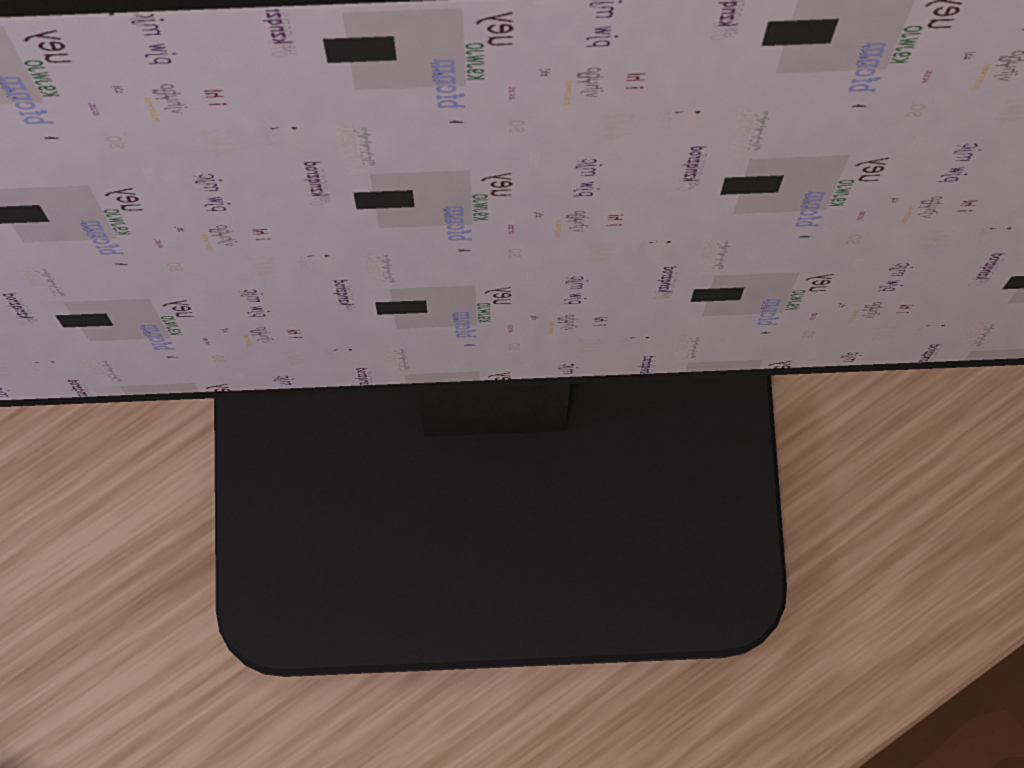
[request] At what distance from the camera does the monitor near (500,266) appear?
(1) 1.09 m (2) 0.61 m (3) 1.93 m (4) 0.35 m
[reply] 2
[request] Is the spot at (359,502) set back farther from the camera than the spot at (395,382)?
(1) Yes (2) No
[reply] 1
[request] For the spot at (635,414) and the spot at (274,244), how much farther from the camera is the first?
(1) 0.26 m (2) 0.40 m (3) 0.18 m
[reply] 1
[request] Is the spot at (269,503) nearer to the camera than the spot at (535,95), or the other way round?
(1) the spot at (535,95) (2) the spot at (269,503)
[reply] 1
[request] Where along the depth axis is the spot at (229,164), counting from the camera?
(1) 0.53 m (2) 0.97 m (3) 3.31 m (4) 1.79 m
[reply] 1
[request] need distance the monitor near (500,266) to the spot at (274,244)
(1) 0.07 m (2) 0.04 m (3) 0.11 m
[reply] 1
